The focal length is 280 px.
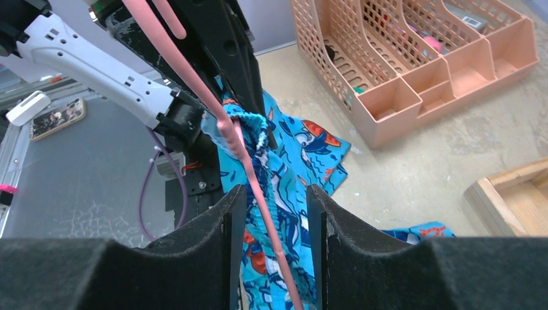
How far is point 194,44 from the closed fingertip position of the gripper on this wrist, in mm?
95

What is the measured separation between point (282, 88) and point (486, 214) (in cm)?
43.9

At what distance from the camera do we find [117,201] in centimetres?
57.0

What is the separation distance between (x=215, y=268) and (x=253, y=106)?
0.130 metres

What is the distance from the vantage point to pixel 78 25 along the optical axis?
633 mm

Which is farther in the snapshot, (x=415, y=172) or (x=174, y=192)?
(x=174, y=192)

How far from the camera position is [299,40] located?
629mm

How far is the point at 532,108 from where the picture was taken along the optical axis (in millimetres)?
488

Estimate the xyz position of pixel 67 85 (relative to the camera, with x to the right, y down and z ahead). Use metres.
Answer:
(-0.612, -0.214, 0.802)

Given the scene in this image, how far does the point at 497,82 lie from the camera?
48.6 cm

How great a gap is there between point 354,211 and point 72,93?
81.8cm

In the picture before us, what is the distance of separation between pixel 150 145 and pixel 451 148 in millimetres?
602

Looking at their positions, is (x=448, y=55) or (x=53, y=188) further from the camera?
(x=53, y=188)

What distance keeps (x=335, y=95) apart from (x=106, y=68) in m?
0.401

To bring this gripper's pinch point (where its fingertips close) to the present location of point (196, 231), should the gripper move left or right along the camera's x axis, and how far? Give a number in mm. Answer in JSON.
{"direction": "left", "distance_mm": 23}

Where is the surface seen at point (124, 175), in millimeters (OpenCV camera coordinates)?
(-332, 35, 597)

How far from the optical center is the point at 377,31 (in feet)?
2.031

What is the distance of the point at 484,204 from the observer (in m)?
0.401

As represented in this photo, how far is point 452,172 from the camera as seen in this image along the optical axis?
1.527ft

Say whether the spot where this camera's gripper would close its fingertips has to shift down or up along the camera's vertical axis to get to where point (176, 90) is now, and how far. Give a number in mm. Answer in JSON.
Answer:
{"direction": "up", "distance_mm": 129}

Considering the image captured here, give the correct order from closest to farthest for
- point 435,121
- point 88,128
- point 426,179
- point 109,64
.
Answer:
point 109,64, point 426,179, point 435,121, point 88,128

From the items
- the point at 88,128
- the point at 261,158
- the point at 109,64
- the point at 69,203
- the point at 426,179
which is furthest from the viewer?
the point at 88,128

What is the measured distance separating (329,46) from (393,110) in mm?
231

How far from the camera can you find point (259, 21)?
0.681m

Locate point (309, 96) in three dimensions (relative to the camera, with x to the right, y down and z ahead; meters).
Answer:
(0.064, -0.135, 0.600)

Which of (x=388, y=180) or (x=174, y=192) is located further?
(x=174, y=192)

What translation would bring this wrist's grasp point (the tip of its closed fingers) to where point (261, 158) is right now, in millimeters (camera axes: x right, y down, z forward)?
(-10, -16, 33)
